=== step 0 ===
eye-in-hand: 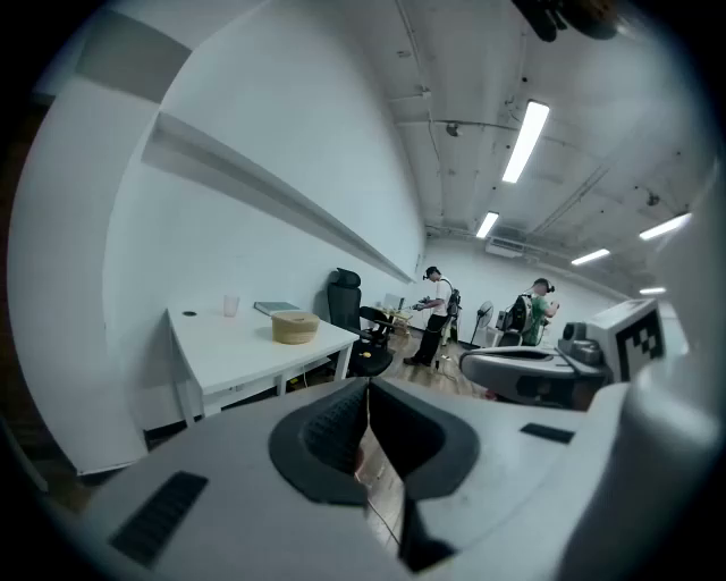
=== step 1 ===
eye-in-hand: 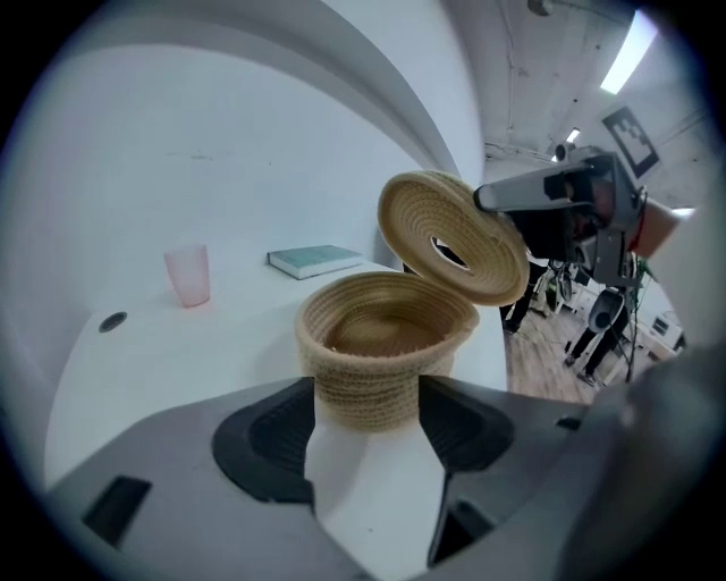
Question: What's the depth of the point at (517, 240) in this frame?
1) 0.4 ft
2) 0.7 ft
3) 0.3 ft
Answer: 1)

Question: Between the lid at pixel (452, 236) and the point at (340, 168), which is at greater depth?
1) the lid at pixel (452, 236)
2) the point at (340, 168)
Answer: 2)

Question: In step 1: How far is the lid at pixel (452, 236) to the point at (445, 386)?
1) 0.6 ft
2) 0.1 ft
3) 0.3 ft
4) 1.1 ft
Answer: 1)

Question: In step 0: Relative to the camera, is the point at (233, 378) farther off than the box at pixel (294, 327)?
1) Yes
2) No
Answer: 2)

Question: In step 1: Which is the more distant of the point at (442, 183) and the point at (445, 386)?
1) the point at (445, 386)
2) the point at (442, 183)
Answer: 2)

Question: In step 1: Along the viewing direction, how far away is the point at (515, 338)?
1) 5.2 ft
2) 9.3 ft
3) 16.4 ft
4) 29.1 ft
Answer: 1)

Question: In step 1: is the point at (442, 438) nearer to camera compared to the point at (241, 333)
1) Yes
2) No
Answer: 1)

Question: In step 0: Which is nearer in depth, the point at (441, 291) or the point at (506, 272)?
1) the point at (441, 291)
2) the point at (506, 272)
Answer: 1)

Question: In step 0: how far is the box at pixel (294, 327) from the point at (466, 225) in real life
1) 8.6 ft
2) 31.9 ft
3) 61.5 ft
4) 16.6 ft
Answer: 4)

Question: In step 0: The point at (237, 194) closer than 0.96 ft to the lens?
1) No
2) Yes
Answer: 1)

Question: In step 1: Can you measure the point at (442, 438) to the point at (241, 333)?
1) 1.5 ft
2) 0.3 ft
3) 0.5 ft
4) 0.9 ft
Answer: 4)

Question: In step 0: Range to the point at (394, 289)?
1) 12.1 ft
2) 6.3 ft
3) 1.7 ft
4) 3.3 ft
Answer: 1)

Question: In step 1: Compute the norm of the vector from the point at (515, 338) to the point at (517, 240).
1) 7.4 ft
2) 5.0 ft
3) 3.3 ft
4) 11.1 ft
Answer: 1)

